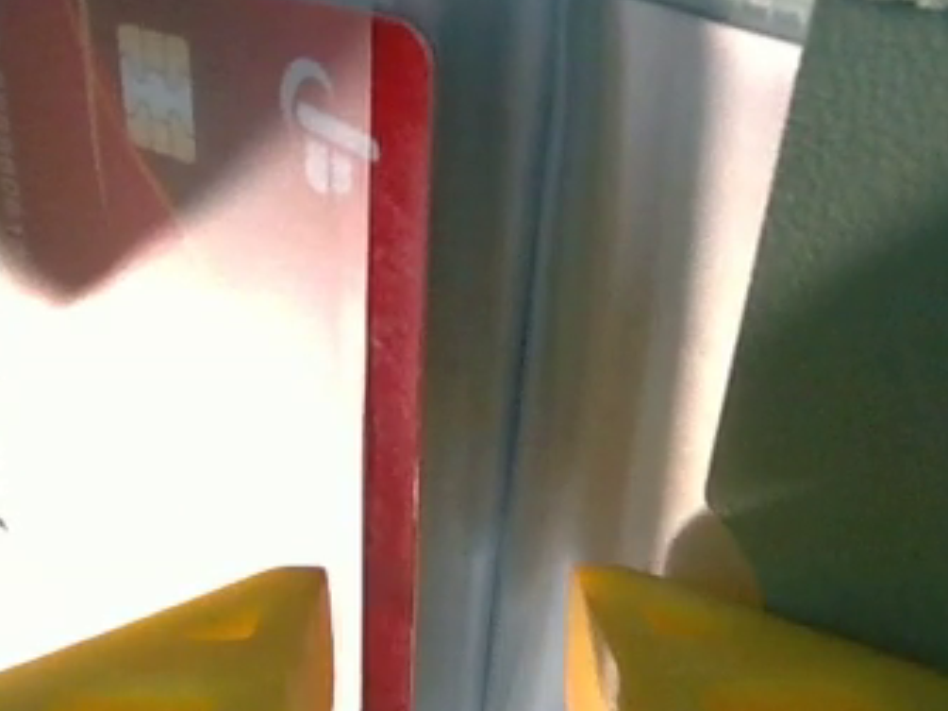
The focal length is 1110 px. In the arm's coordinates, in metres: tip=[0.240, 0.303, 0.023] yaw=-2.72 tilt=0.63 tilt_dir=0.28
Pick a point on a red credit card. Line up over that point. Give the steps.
Red credit card: pixel (205, 154)
Spot straight below the gripper: (467, 601)
Error right in the picture ≈ -0.023 m
Error up in the picture ≈ 0.038 m
Picture right, in the arm's axes = (cos(yaw), sin(yaw)) = (cos(-2.72), sin(-2.72)) = (-0.912, -0.409)
Picture up, in the arm's axes = (-sin(yaw), cos(yaw)) = (0.409, -0.912)
Move = error right × picture right + error up × picture up = -0.023 × (-0.912, -0.409) + 0.038 × (0.409, -0.912) = (0.037, -0.025) m
Target = tip + move = (0.240, 0.303) + (0.037, -0.025) = (0.277, 0.278) m
Length of the move = √(0.037² + (-0.025)²) = 0.045 m
Lined up to begin with (within 0.02 m)? 0.045 ≥ 0.02, so no
